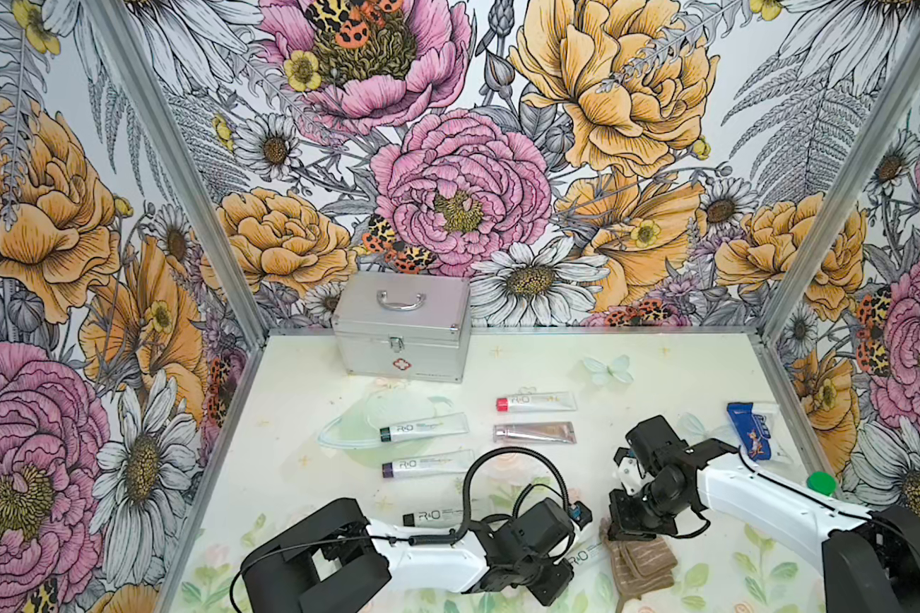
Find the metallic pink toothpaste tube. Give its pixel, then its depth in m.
(557, 431), 1.056 m
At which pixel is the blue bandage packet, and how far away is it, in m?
(753, 429), 1.027 m
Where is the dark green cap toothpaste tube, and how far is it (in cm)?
(439, 425), 105.7 cm
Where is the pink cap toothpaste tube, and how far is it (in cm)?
(545, 402), 109.2 cm
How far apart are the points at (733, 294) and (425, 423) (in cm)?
74.4
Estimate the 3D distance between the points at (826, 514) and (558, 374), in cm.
69.0
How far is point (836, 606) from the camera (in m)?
0.474
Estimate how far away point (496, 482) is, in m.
0.985
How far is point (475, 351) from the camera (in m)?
1.209
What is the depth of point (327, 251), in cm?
110.7
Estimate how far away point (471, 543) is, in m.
0.646
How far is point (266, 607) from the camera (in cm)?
46.7
